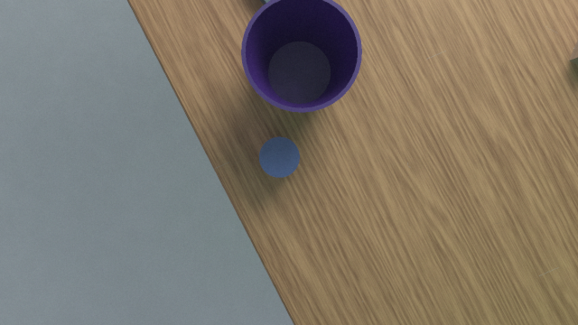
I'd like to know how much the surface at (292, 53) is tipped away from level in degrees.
Approximately 0°.

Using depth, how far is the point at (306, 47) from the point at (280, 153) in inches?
Approximately 3.9 inches.

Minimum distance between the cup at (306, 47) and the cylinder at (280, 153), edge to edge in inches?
Approximately 0.9 inches.

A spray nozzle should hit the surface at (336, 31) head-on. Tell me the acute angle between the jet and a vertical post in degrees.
Approximately 81°.

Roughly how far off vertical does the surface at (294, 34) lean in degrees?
Approximately 9°.

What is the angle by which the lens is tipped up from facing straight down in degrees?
Approximately 0°.

